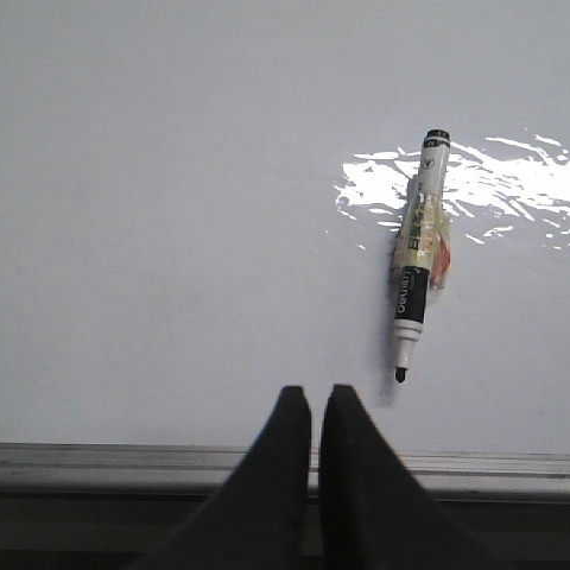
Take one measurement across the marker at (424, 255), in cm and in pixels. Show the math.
True size ≈ 3.0 cm
Endpoints: (394, 255), (449, 255)
Size in the image = 449 - 394 = 55 px
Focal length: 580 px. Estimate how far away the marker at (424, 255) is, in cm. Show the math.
Depth = focal length * true size / size in the image = 580 * 3.0 / 55 = 31.6 cm
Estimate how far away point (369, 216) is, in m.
0.332
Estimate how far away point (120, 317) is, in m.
0.304
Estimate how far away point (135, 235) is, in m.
0.321
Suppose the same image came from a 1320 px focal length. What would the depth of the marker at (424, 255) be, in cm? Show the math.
Depth = focal length * true size / size in the image = 1320 * 3.0 / 55 = 72.0 cm
